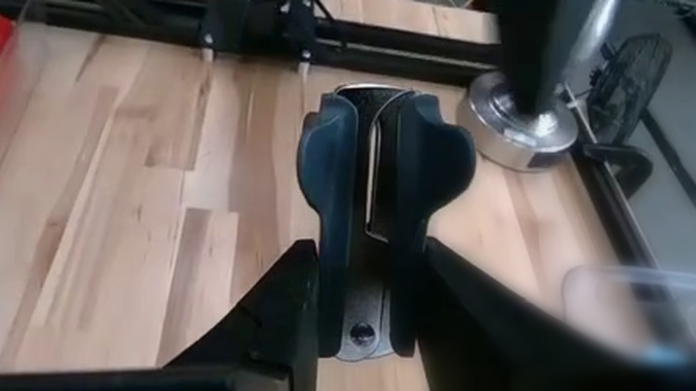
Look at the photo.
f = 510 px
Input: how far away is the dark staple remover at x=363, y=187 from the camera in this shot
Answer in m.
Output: 0.094
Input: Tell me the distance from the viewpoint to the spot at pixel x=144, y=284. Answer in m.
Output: 0.374
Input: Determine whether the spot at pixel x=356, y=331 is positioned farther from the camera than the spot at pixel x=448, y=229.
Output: no
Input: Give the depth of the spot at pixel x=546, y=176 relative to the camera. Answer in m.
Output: 0.559
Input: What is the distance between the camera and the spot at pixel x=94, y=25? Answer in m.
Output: 0.534
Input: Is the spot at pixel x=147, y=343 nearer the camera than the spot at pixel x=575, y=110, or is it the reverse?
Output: spot at pixel x=147, y=343
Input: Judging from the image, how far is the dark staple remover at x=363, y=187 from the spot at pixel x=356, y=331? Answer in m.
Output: 0.029
